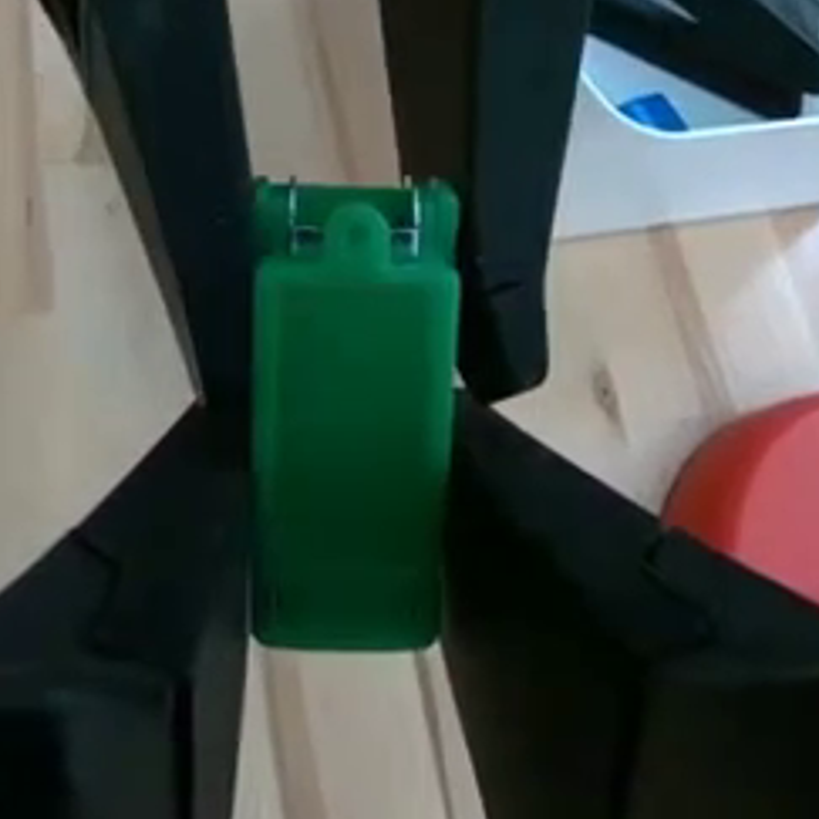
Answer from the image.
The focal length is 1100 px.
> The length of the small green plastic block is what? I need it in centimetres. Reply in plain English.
The actual length of the small green plastic block is close to 4.0 cm.
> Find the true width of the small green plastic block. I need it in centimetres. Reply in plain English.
To fit around the small green plastic block, the fingers should spread 1.6 cm.
